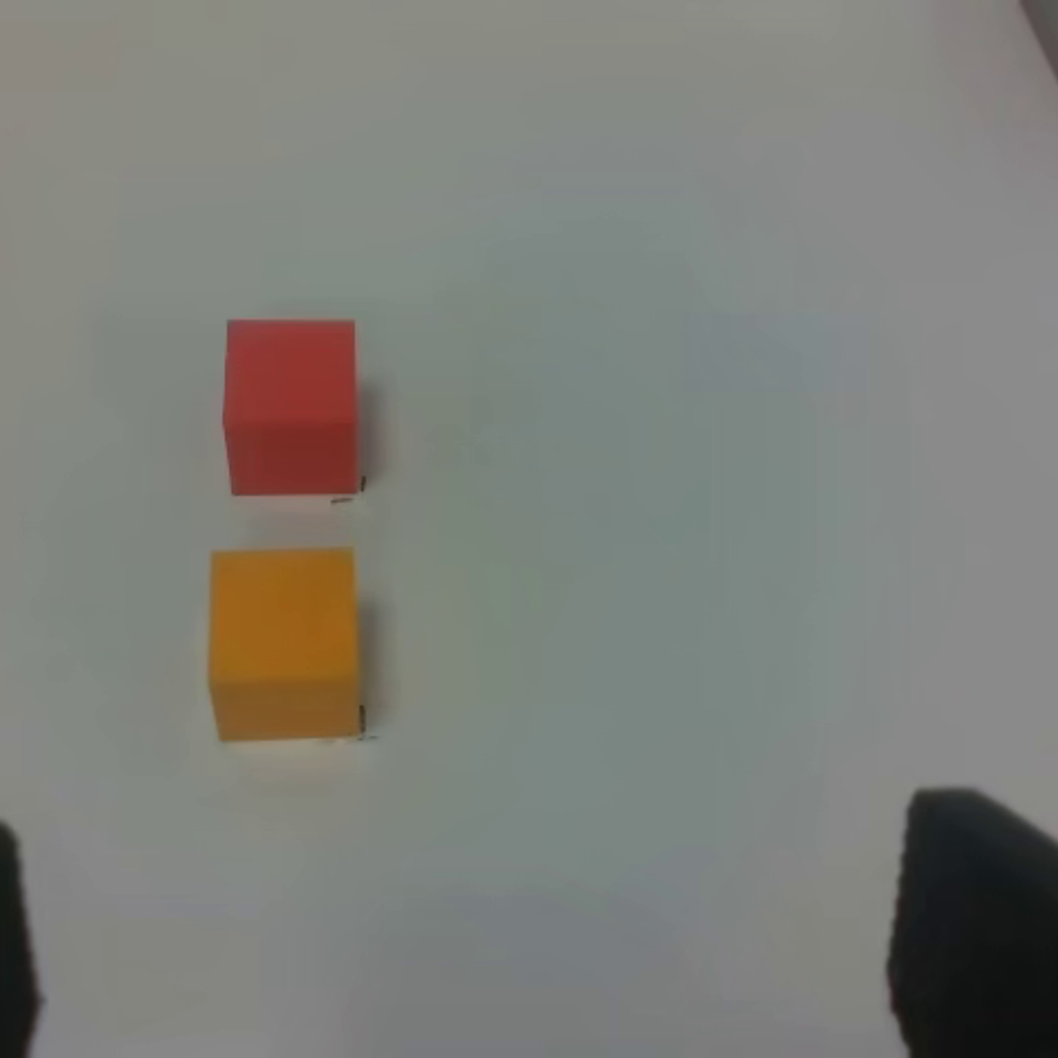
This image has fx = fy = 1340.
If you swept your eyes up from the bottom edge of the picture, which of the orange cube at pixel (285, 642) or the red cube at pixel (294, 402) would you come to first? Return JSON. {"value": "the orange cube"}
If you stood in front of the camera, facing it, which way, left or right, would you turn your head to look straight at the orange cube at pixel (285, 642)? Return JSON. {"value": "right"}
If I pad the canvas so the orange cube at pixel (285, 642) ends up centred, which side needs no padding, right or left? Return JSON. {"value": "right"}
